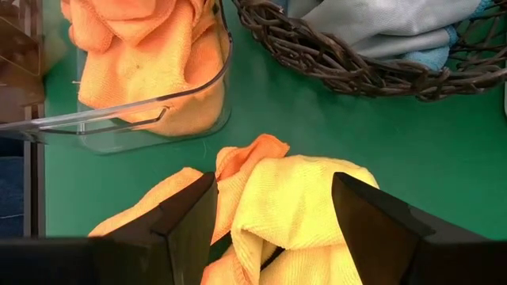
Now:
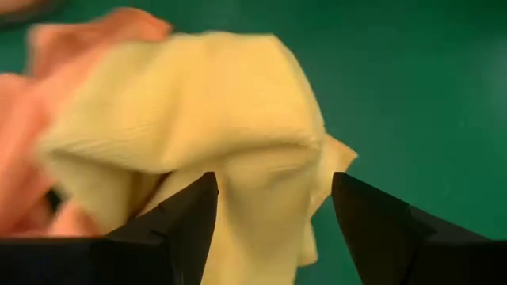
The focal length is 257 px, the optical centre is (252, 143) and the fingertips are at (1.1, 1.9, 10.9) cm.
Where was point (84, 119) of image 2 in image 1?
[255, 210]
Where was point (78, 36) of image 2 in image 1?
[242, 155]
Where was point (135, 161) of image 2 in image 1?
[277, 241]
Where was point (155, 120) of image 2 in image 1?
[290, 216]
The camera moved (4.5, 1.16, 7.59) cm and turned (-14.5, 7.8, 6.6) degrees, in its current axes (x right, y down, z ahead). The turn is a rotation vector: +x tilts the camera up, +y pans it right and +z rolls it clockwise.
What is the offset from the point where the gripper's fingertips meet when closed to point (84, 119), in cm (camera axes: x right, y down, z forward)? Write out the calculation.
Match in image 1: (255, 210)
Lens distortion: small
With the camera's turn undone = (255, 210) rotated by (14.5, -7.8, -6.6) degrees = (224, 145)
Shift in x = 224 - 84 = 140 px
Pixels from centre = 224 - 252 = -28 px
Depth = (focal length * move right - pixels from centre * move ahead) / shift = (257 * 4.5 - (-28) * 7.59) / 140 = (1156.5 - (-212.52)) / 140 = 1369.02 / 140 = 9.8 cm
Right of the camera = (x - centre x) * depth / focal length = (84 - 252) * 9.8 / 257 = -6.4 cm
Down from the camera = (y - centre y) * depth / focal length = (119 - 143) * 9.8 / 257 = -0.9 cm
Offset = (right, down, depth) - fingertips = (-6.4, -0.9, 9.8) - (1.1, 1.9, 10.9) = (-7.5, -2.8, -1.1) cm
Would the fingertips close on that exact spot? no
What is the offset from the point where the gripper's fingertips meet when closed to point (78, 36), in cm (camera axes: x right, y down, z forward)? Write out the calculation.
Match in image 1: (242, 155)
Lens distortion: small
With the camera's turn undone = (242, 155) rotated by (14.5, -7.8, -6.6) degrees = (204, 92)
Shift in x = 204 - 78 = 126 px
Pixels from centre = 204 - 252 = -48 px
Depth = (focal length * move right - pixels from centre * move ahead) / shift = (257 * 4.5 - (-48) * 7.59) / 126 = (1156.5 - (-364.32)) / 126 = 1520.82 / 126 = 12.1 cm
Right of the camera = (x - centre x) * depth / focal length = (78 - 252) * 12.1 / 257 = -8.2 cm
Down from the camera = (y - centre y) * depth / focal length = (36 - 143) * 12.1 / 257 = -5.0 cm
Offset = (right, down, depth) - fingertips = (-8.2, -5.0, 12.1) - (1.1, 1.9, 10.9) = (-9.3, -6.9, 1.2) cm
Would the fingertips close on that exact spot? no
